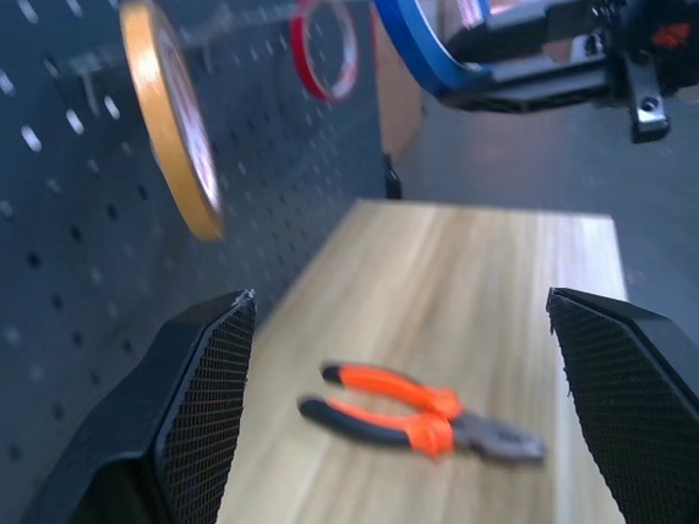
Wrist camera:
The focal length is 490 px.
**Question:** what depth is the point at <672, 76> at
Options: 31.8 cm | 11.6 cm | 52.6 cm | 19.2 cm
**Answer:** 19.2 cm

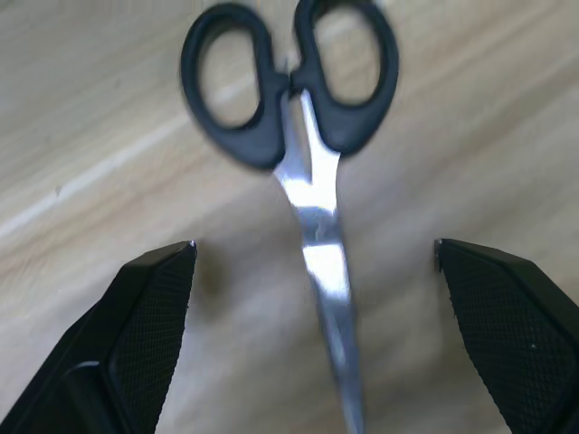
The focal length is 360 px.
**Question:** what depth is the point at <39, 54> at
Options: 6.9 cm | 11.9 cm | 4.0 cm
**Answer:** 11.9 cm

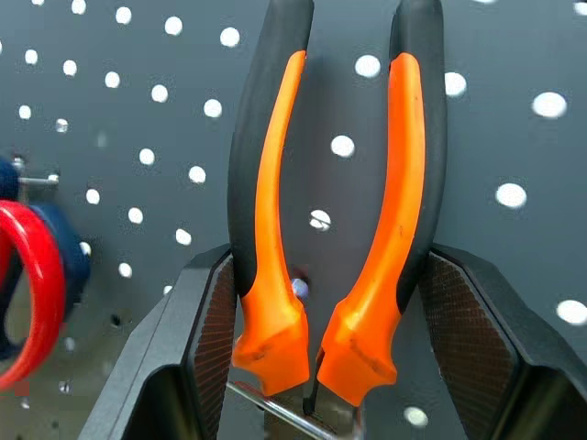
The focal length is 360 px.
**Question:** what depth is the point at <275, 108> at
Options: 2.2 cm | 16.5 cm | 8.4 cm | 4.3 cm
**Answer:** 8.4 cm

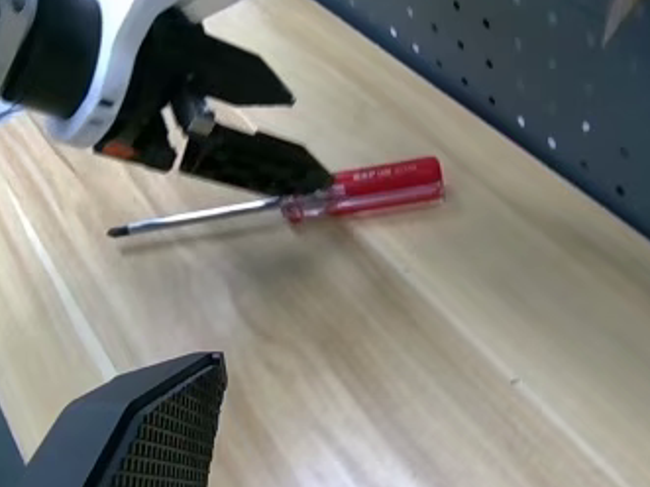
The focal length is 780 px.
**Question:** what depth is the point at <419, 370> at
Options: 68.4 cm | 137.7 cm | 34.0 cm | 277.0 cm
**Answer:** 34.0 cm

